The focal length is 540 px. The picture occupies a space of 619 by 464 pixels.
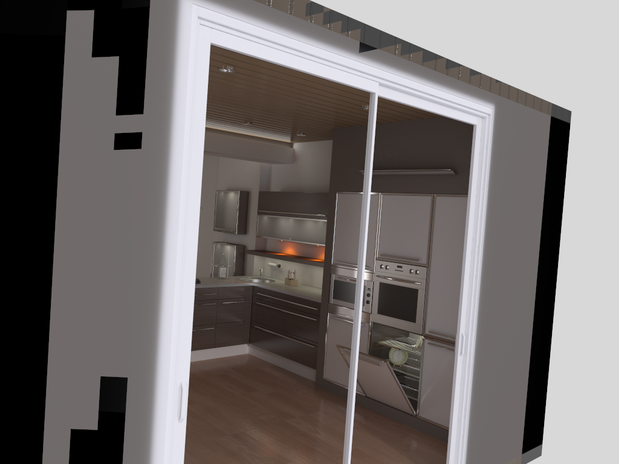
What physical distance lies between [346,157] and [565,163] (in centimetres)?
199

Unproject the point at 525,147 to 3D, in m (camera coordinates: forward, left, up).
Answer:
(3.96, -1.59, 0.63)

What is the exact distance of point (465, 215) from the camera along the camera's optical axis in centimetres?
436

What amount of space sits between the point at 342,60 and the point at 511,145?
68.5 inches

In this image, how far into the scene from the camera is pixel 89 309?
1.94 m

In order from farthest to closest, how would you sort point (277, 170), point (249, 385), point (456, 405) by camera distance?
point (277, 170) → point (249, 385) → point (456, 405)

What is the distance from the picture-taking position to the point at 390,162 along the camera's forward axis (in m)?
4.95

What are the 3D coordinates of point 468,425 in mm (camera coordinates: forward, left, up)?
(3722, -1106, -1345)

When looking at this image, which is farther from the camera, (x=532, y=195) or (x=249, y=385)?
(x=249, y=385)

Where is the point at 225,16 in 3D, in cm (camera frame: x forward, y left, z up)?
(222, 35, 89)

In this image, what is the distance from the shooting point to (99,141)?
1.92 metres

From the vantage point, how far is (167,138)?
82.1 inches

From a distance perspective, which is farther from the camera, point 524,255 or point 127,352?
point 524,255

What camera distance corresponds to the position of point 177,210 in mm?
2137

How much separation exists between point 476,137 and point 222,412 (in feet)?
10.3

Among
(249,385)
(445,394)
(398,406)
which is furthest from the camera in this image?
(249,385)

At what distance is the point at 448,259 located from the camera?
176 inches

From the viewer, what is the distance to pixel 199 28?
2.18 m

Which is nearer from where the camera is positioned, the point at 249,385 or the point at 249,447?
the point at 249,447

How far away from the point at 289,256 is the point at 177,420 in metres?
4.40

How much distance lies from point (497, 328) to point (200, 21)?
2.93 m

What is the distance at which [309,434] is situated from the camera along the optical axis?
440cm

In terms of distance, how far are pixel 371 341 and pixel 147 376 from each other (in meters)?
3.27
